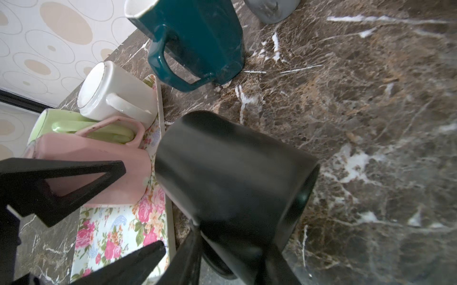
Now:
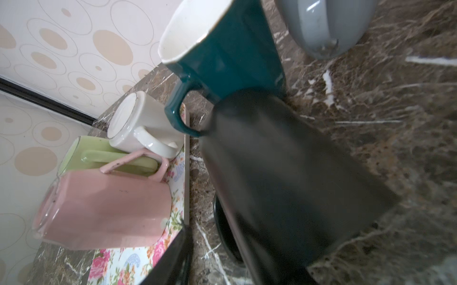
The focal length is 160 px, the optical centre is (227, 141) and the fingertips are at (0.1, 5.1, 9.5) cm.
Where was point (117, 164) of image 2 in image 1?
[93, 128]
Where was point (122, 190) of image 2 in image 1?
[101, 150]
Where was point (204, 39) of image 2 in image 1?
out of view
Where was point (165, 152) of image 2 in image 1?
[140, 116]
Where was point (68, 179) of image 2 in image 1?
[46, 139]
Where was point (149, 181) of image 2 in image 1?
[126, 147]
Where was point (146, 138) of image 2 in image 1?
[120, 103]
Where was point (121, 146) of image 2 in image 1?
[94, 115]
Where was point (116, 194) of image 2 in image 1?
[95, 152]
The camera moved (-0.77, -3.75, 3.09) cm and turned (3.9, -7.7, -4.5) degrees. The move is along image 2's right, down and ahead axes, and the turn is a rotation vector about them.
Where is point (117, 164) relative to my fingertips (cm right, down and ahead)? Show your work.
In image 1: (93, 128)
Lens distortion: small, but non-square pixels can throw off triangulation
Estimated depth ≈ 18.7 cm
Right of the camera ≈ -12.9 cm
Down from the camera ≈ 2.5 cm
From the fingertips = (right, down, depth) - fingertips = (-12.9, 2.5, 18.7) - (0.1, 5.1, 9.5) = (-13.0, -2.6, 9.2) cm
Between the fingers? no
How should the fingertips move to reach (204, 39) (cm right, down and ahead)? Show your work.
In image 1: out of view, so can't triangulate
Estimated depth ≈ 9.2 cm
Right of the camera ≈ -1.3 cm
Down from the camera ≈ -5.5 cm
From the fingertips = (right, down, depth) - fingertips = (-1.3, -5.5, 9.2) - (0.1, 5.1, 9.5) = (-1.4, -10.6, -0.3) cm
Between the fingers? no
